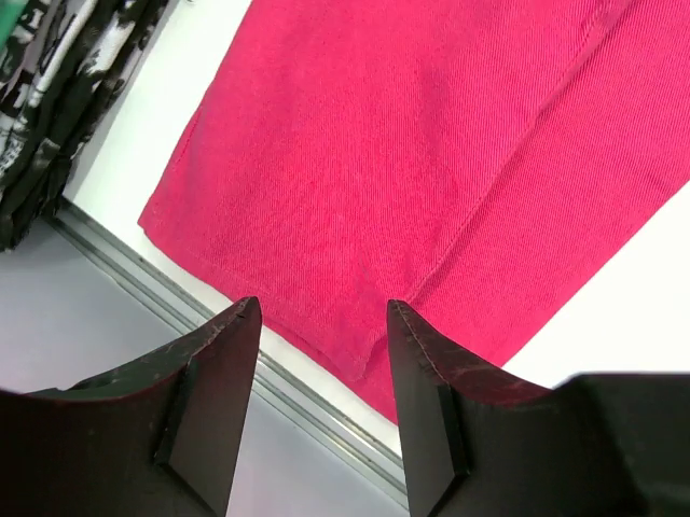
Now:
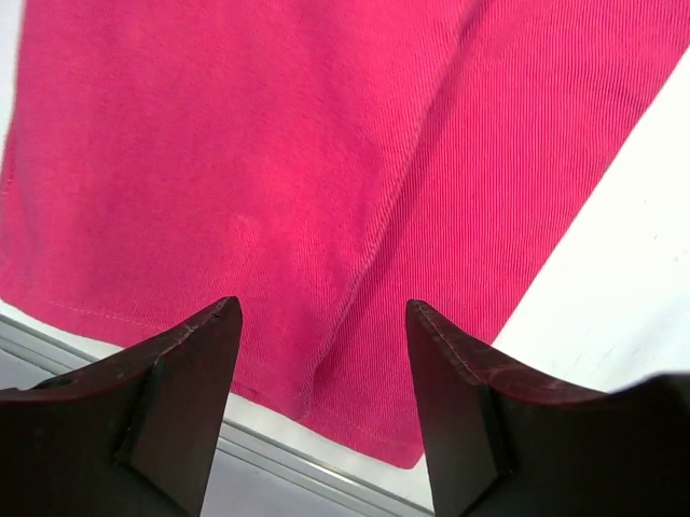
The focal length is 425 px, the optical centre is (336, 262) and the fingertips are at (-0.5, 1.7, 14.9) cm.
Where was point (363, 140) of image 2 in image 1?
[449, 178]
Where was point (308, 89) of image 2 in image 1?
[415, 133]
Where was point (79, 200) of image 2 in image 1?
[230, 182]
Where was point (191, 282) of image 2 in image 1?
[291, 259]
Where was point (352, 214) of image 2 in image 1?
[428, 232]
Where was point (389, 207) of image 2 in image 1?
[459, 231]
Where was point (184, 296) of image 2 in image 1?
[284, 269]
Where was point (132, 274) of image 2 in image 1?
[251, 244]
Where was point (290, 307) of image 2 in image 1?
[364, 292]
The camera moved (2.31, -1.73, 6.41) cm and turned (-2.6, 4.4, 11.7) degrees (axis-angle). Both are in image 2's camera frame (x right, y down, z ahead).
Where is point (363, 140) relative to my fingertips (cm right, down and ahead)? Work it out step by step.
Same point in image 1: (449, 178)
Lens distortion: small
Corrected for the turn = (449, 178) rotated by (2.6, -4.4, -11.7) degrees = (395, 141)
Parallax in x = 395 - 363 = 32 px
Pixels from centre = 395 - 336 = 59 px
Depth = (focal length * move right - pixels from centre * move ahead) / parallax = (425 * 2.31 - 59 * 6.41) / 32 = (981.75 - 378.19) / 32 = 603.56 / 32 = 18.9 cm
Right of the camera = (x - centre x) * depth / focal length = (363 - 336) * 18.9 / 425 = 1.2 cm
Down from the camera = (y - centre y) * depth / focal length = (140 - 262) * 18.9 / 425 = -5.4 cm
Offset = (right, down, depth) - fingertips = (1.2, -5.4, 18.9) - (-0.5, 1.7, 14.9) = (1.7, -7.1, 4.0) cm
Would closing now pinch that exact spot? no
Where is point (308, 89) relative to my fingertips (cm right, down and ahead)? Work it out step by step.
Same point in image 1: (415, 133)
Lens distortion: small
Corrected for the turn = (415, 133) rotated by (2.6, -4.4, -11.7) degrees = (353, 103)
Parallax in x = 353 - 308 = 45 px
Pixels from centre = 353 - 336 = 17 px
Depth = (focal length * move right - pixels from centre * move ahead) / parallax = (425 * 2.31 - 17 * 6.41) / 45 = (981.75 - 108.97) / 45 = 872.78 / 45 = 19.4 cm
Right of the camera = (x - centre x) * depth / focal length = (308 - 336) * 19.4 / 425 = -1.3 cm
Down from the camera = (y - centre y) * depth / focal length = (89 - 262) * 19.4 / 425 = -7.9 cm
Offset = (right, down, depth) - fingertips = (-1.3, -7.9, 19.4) - (-0.5, 1.7, 14.9) = (-0.8, -9.6, 4.5) cm
Would closing now pinch that exact spot? no
